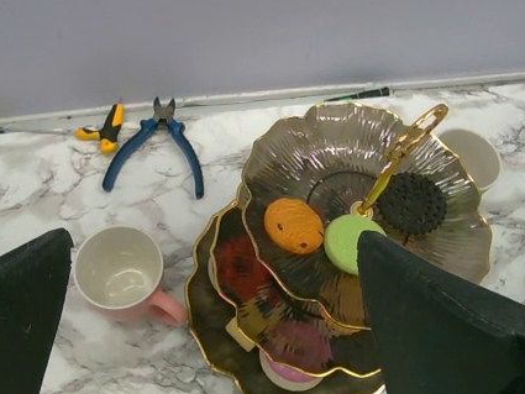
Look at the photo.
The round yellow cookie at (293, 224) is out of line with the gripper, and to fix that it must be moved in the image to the left.
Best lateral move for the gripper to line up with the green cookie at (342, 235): right.
